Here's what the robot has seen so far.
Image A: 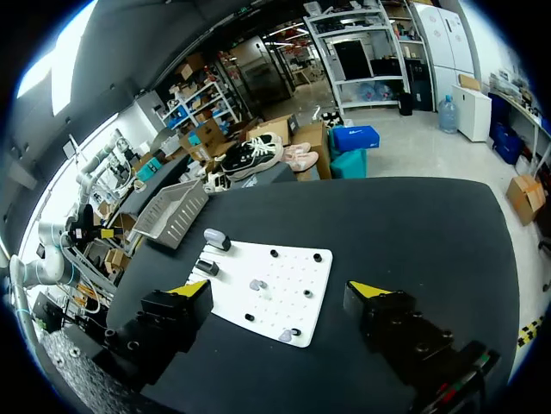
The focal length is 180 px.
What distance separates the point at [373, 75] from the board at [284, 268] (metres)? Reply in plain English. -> Approximately 2.96m.
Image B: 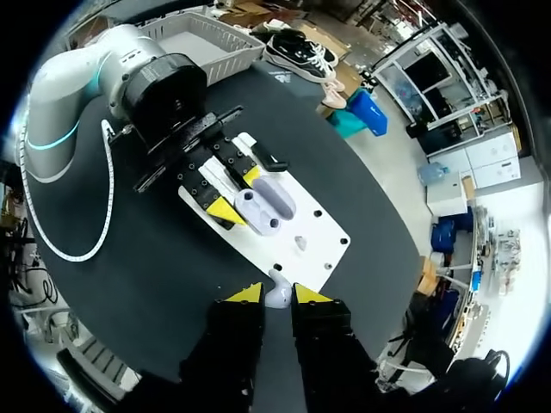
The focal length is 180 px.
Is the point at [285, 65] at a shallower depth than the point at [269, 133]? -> no
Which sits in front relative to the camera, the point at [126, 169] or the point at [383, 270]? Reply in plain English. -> That would be the point at [126, 169].
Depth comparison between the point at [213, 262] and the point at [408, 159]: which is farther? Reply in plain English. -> The point at [408, 159], by depth.
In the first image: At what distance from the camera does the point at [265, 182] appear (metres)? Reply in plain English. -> Close to 0.76m.
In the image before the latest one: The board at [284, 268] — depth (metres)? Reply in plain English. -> It's about 0.30m away.
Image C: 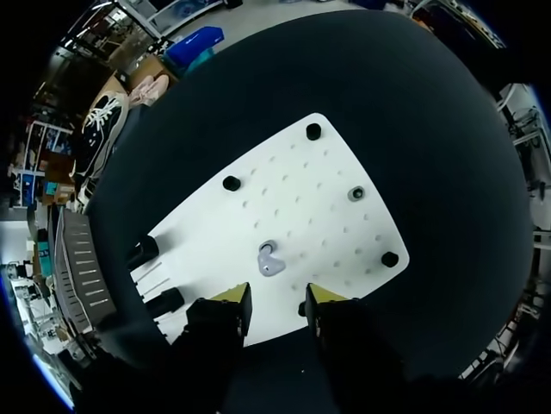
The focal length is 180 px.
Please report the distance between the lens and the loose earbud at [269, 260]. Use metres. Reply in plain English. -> About 0.12m from the camera.
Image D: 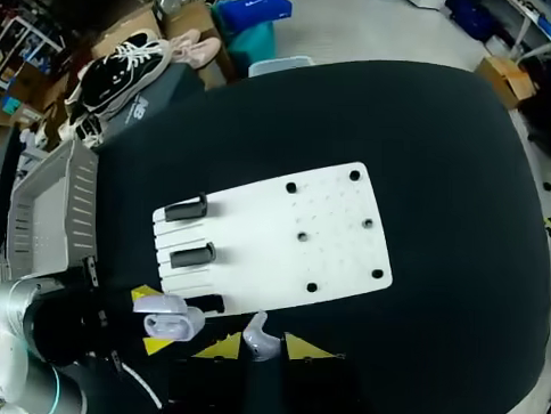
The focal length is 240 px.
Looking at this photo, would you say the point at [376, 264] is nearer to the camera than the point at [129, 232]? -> yes
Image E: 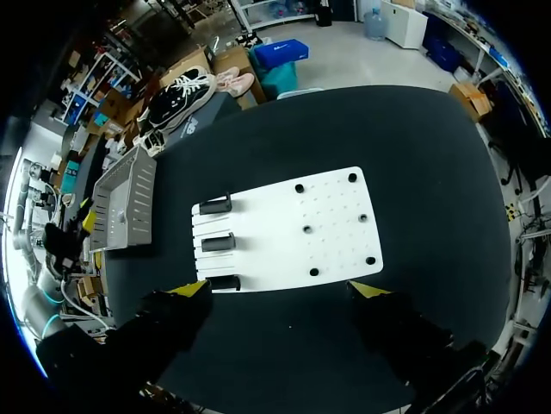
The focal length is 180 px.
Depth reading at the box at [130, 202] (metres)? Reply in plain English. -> Estimated at 0.29m.
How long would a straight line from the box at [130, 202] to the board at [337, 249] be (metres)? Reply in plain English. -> Roughly 0.41m.
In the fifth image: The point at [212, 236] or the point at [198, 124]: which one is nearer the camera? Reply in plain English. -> The point at [212, 236], it seems.
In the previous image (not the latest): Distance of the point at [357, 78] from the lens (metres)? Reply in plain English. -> It's roughly 0.33m from the lens.
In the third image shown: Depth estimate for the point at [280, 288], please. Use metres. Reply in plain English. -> I'd estimate 0.14m.
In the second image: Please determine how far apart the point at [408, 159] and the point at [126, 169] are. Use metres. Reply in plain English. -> approx 2.70m
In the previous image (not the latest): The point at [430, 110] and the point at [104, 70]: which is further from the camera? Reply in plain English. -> The point at [104, 70] is further away.
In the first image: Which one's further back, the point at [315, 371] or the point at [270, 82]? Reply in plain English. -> My answer is the point at [270, 82].
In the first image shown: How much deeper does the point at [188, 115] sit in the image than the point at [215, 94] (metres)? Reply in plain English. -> The point at [188, 115] sits 0.46m further back.
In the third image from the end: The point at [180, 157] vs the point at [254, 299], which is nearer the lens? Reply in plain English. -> the point at [254, 299]
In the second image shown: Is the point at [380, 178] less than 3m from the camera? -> yes
